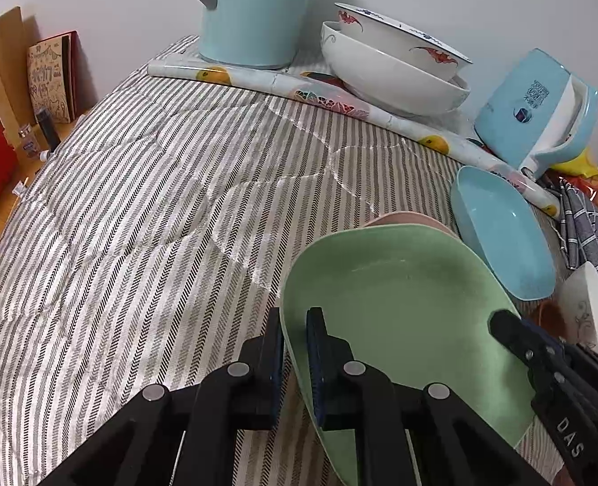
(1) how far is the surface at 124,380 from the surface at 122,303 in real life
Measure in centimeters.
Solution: Somewhere around 4.4 cm.
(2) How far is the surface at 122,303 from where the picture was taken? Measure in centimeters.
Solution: The camera is 13.0 cm from the surface at 122,303.
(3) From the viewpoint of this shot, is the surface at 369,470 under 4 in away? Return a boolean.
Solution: True
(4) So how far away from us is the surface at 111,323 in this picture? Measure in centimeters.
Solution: The camera is 12.2 cm from the surface at 111,323.
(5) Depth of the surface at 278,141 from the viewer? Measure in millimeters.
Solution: 222 mm, roughly.
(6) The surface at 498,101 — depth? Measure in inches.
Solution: The surface at 498,101 sits about 11.4 in away.
